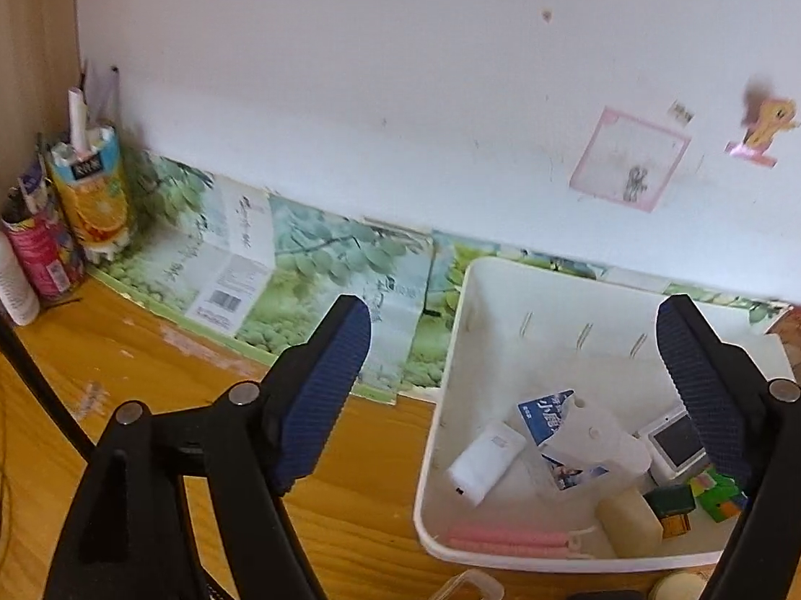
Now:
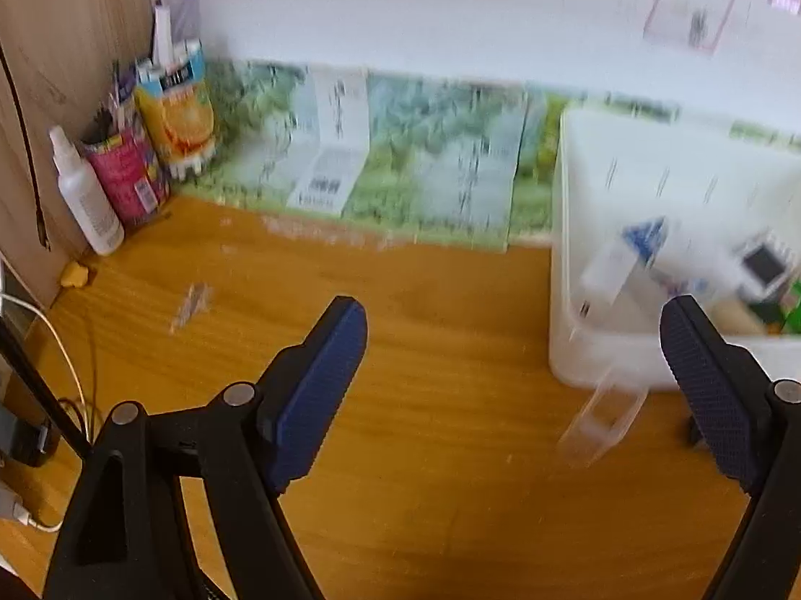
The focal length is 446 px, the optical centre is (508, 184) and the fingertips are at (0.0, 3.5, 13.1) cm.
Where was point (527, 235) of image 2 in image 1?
[420, 388]
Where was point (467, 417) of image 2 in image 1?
[329, 573]
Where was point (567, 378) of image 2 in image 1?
[435, 551]
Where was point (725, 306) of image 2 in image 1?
[621, 496]
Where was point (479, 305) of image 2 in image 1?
[356, 461]
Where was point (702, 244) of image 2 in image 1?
[605, 430]
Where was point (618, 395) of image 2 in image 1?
[470, 594]
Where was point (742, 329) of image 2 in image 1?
[635, 527]
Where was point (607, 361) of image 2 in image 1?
[466, 558]
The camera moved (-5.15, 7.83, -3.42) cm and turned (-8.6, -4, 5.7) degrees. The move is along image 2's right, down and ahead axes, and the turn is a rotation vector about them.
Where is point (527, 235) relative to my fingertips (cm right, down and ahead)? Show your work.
In image 1: (420, 388)
Lens distortion: too large to triangulate
Depth ~ 39.8 cm
Right of the camera = (x - centre x) * depth / focal length = (527 - 508) * 39.8 / 446 = 1.7 cm
Down from the camera = (y - centre y) * depth / focal length = (235 - 184) * 39.8 / 446 = 4.6 cm
Offset = (right, down, depth) - fingertips = (1.7, 4.6, 39.8) - (0.0, 3.5, 13.1) = (1.7, 1.1, 26.7) cm
Would the fingertips close on that exact spot? no
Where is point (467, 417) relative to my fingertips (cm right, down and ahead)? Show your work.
In image 1: (329, 573)
Lens distortion: too large to triangulate
Depth ~ 26.7 cm
Right of the camera ~ -2.7 cm
Down from the camera ~ 15.6 cm
Offset = (right, down, depth) - fingertips = (-2.7, 15.6, 26.7) - (0.0, 3.5, 13.1) = (-2.7, 12.1, 13.6) cm
Would the fingertips close on that exact spot? no
